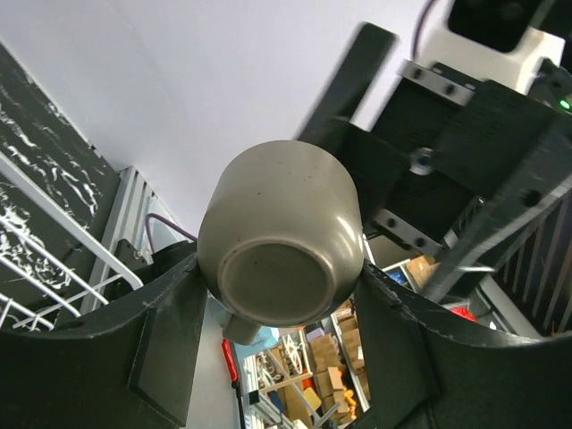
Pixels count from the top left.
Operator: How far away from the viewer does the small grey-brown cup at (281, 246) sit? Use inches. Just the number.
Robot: 4.3
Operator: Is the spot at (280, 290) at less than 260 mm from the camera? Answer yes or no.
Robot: Yes
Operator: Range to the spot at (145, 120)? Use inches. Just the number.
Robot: 26.1
